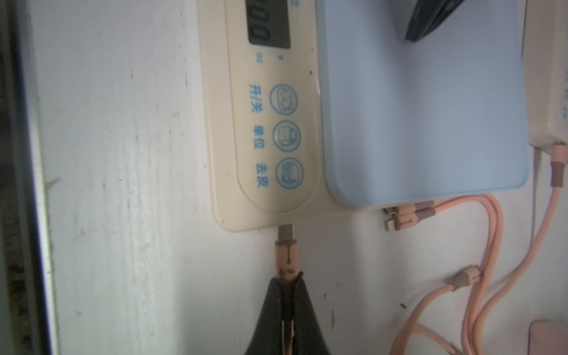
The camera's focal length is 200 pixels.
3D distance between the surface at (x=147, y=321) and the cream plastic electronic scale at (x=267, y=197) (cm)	7
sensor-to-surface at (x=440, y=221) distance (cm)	14
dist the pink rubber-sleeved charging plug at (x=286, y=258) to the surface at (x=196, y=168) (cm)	6
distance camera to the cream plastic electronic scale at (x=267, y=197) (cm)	8
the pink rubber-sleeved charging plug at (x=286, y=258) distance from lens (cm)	9
